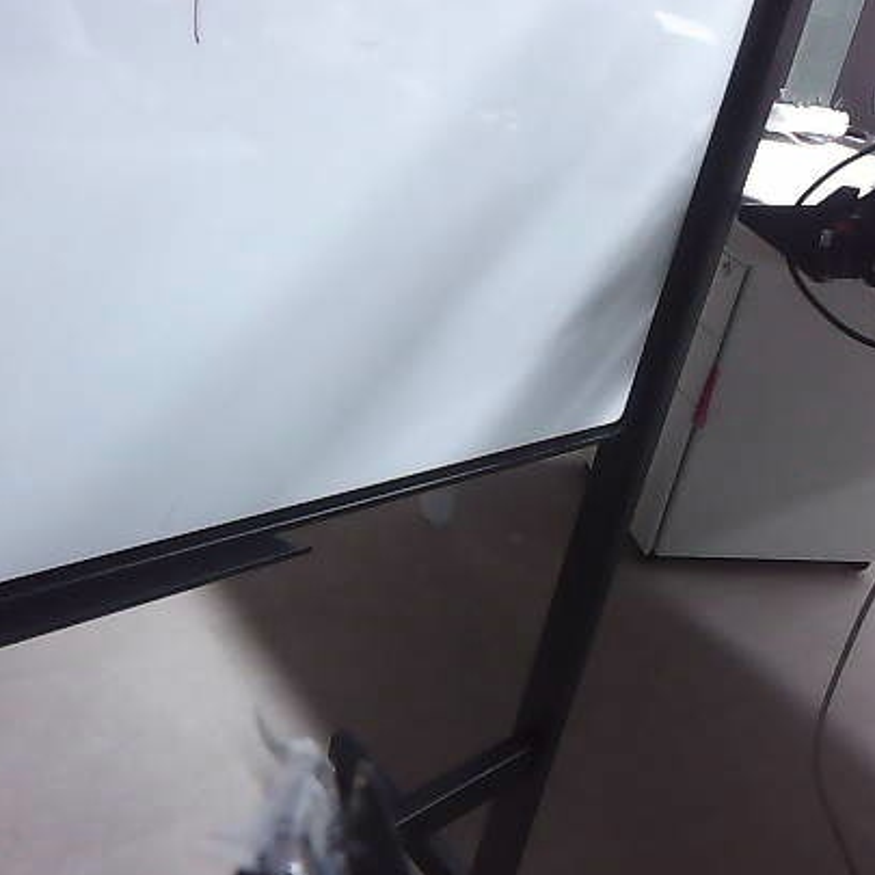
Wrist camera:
Which side of the fingers is the whiteboard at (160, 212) on, and how far over? Use a full sentence.
Answer: The sideways correction needed to align the end effector with the whiteboard is 0.108 m left.
How far forward is the whiteboard, measured from the fingertips along where the gripper points? Use a full sentence.
Answer: The fingertips would draw even with the whiteboard after a forward move of 0.339 m.
